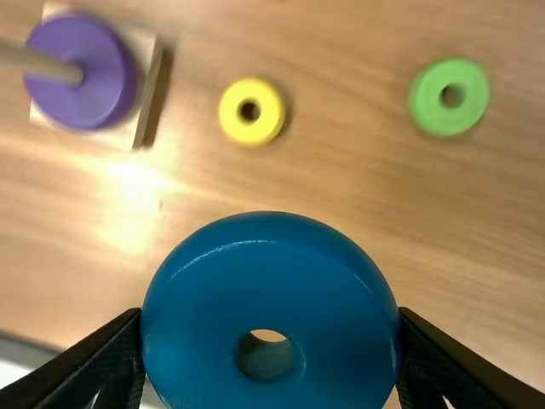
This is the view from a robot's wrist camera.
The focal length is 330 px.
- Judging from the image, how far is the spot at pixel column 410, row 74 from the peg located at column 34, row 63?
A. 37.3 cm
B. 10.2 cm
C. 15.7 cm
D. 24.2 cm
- D
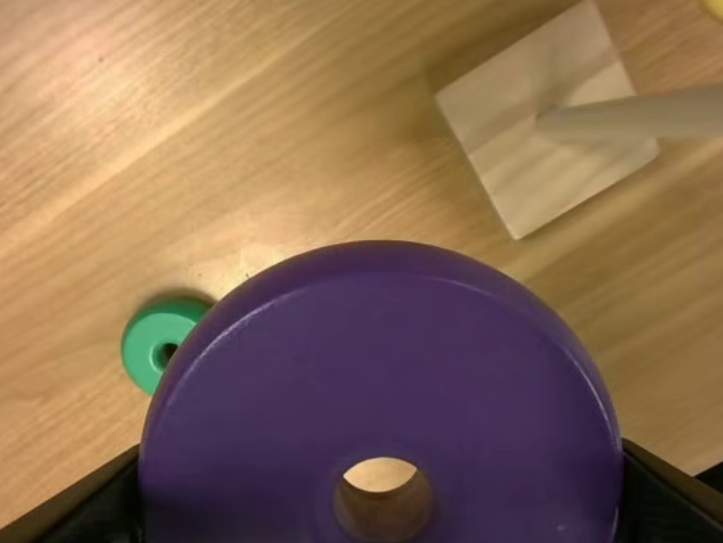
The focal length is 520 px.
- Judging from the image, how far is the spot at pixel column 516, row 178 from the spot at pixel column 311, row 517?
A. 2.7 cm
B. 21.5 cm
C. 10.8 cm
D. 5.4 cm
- B
